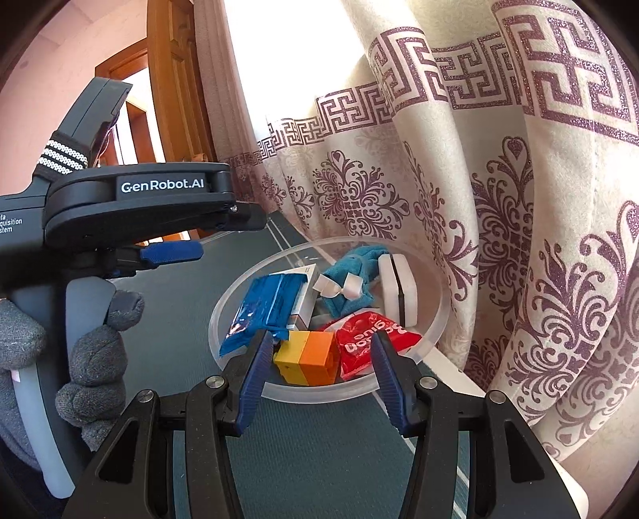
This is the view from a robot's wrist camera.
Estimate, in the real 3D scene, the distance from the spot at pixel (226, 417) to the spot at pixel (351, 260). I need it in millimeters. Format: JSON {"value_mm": 184}
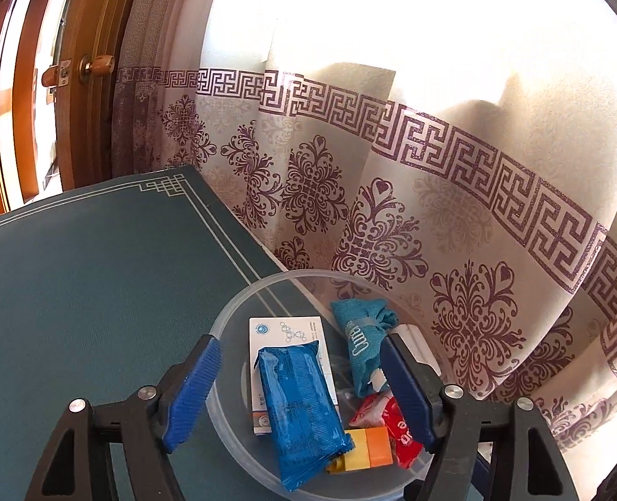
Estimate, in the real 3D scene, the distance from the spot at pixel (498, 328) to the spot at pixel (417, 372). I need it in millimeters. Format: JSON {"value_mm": 139}
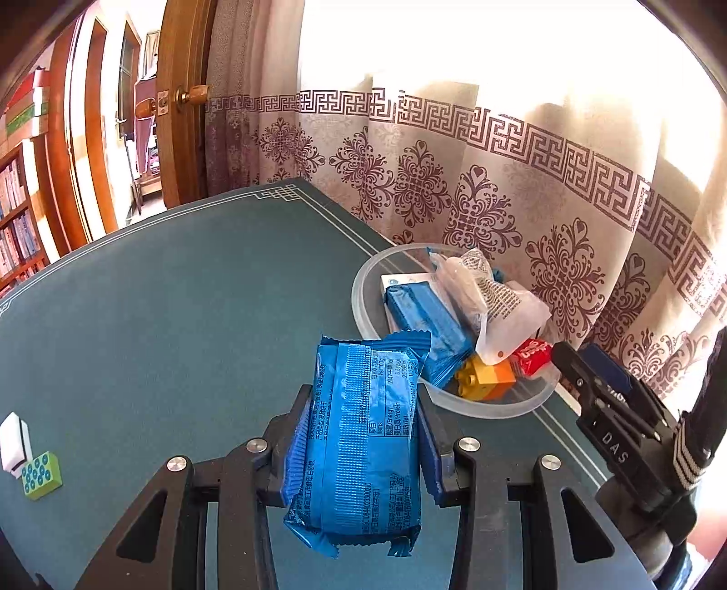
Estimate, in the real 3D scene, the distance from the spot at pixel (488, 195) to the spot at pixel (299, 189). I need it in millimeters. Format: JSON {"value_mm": 348}
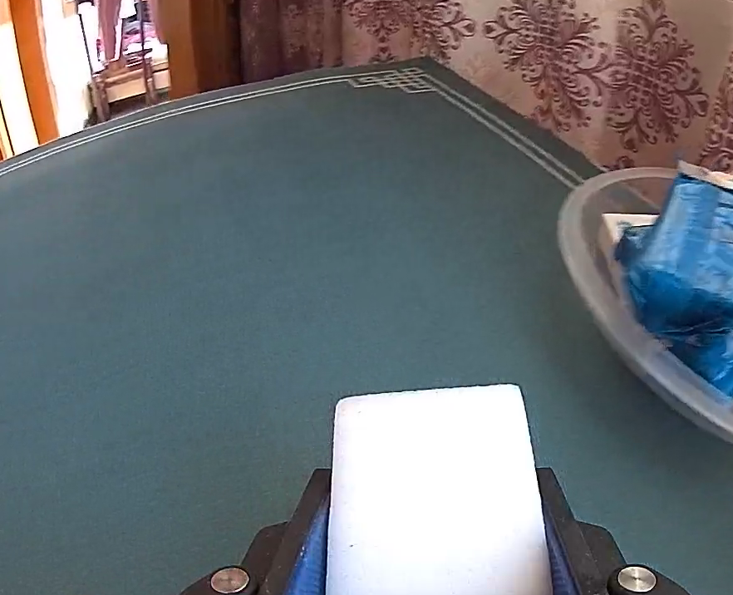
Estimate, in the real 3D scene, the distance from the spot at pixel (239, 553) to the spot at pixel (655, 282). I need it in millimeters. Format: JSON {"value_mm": 181}
